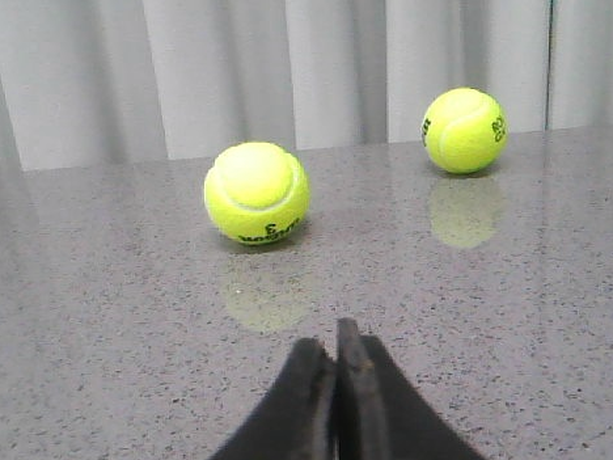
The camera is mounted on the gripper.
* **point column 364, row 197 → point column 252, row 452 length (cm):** 43.0
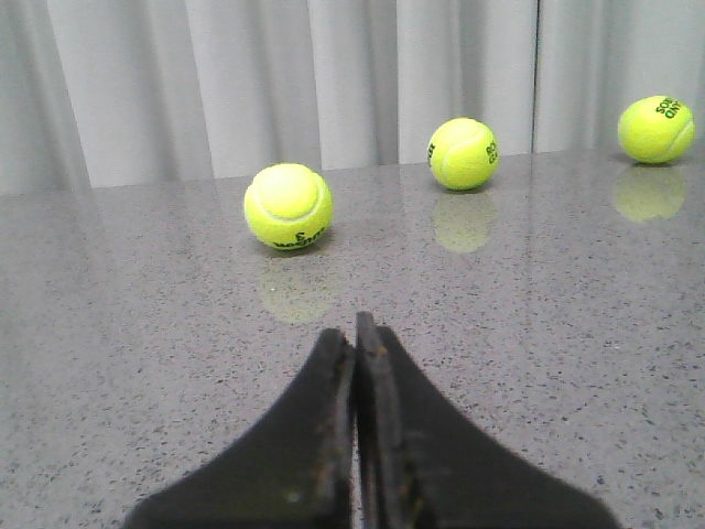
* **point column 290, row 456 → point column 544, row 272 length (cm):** 31.0
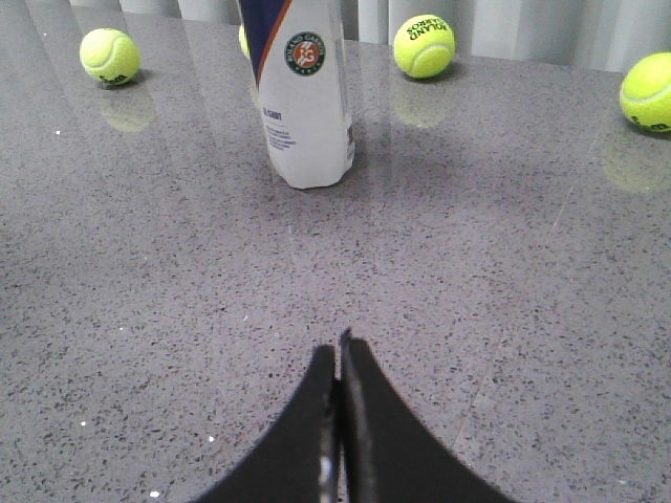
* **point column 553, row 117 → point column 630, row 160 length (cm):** 9.3
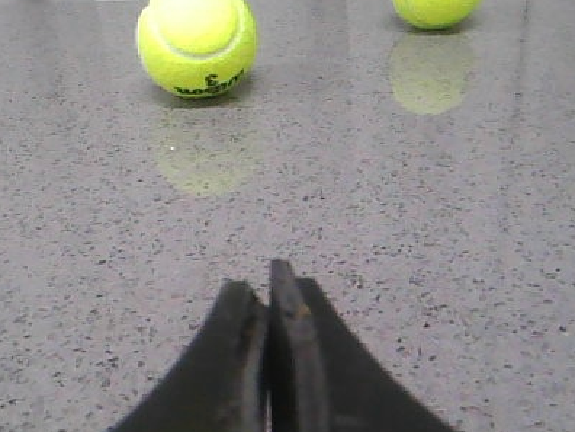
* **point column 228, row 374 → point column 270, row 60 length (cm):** 40.0
